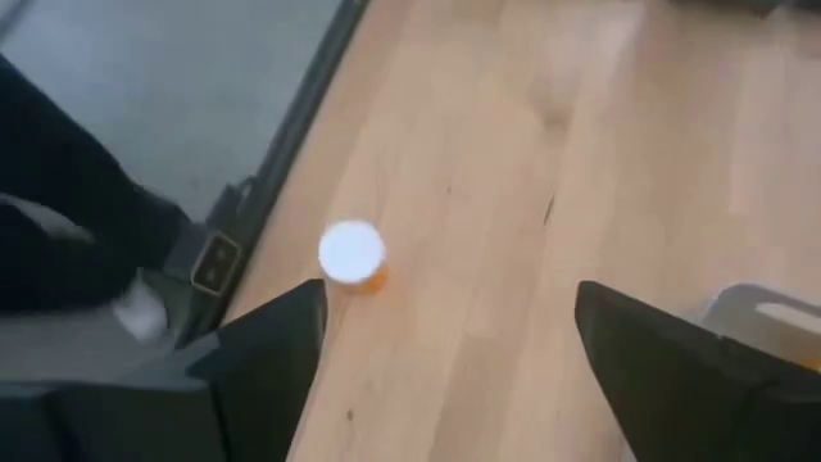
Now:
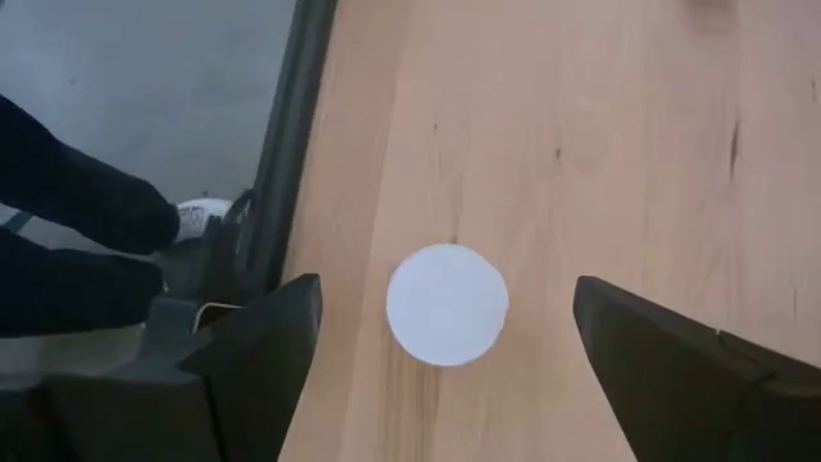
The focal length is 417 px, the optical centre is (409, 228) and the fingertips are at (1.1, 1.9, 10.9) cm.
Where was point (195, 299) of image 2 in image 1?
[208, 226]
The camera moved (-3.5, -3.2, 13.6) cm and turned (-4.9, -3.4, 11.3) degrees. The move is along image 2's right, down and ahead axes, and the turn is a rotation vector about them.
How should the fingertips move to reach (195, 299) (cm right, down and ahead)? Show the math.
Same point in image 1: (208, 226)
Lens distortion: small
With the camera's turn undone = (208, 226) rotated by (4.9, 3.4, -11.3) degrees = (237, 227)
Disparity in y = 227 - 299 = -72 px
Pixels from centre = 227 - 228 = -1 px
Depth = (focal length · move down - pixels from centre · move ahead) / disparity = (417 · (-3.2) - (-1) · 13.6) / (-72) = (-1334.4 - (-13.6)) / (-72) = -1320.8 / (-72) = 18.3 cm
Right of the camera = (x - centre x) · depth / focal length = (195 - 409) · 18.3 / 417 = -9.4 cm
Down from the camera = (y - centre y) · depth / focal length = (299 - 228) · 18.3 / 417 = 3.1 cm
Offset = (right, down, depth) - fingertips = (-9.4, 3.1, 18.3) - (1.1, 1.9, 10.9) = (-10.5, 1.2, 7.4) cm
Between the fingers? no
